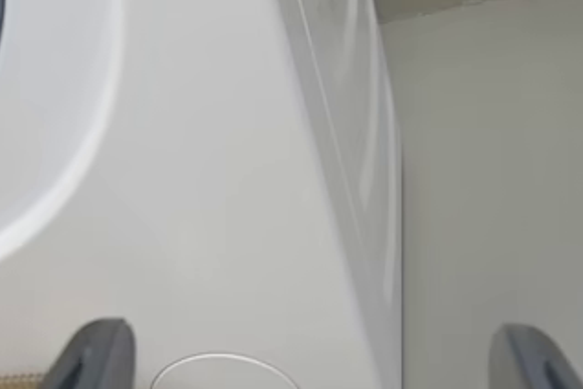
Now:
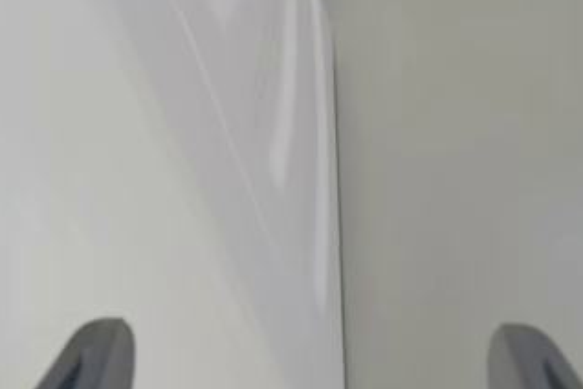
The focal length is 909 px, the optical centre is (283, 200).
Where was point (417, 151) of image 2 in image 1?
[464, 224]
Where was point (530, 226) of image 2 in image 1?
[549, 278]
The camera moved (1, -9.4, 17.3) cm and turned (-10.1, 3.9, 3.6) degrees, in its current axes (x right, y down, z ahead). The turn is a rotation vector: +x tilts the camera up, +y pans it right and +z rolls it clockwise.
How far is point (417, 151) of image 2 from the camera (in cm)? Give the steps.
Same point in image 1: (464, 224)
Lens distortion: small
Corrected for the turn = (464, 224) rotated by (10.1, -3.9, -3.6) degrees = (398, 54)
Disparity in y = 54 − 151 = -97 px
Pixels from centre = 54 − 200 = -146 px
Depth = (focal length × move down − pixels from centre × move ahead) ÷ disparity = (909 × (-9.4) − (-146) × 17.3) ÷ (-97) = (-8544.6 − (-2525.8)) ÷ (-97) = -6018.8 ÷ (-97) = 62.0 cm
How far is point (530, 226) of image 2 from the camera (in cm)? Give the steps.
Same point in image 1: (549, 278)
Lens distortion: small
Corrected for the turn = (549, 278) rotated by (10.1, -3.9, -3.6) degrees = (483, 103)
Disparity in y = 103 − 226 = -123 px
Pixels from centre = 103 − 200 = -97 px
Depth = (focal length × move down − pixels from centre × move ahead) ÷ disparity = (909 × (-9.4) − (-97) × 17.3) ÷ (-123) = (-8544.6 − (-1678.1)) ÷ (-123) = -6866.5 ÷ (-123) = 55.8 cm
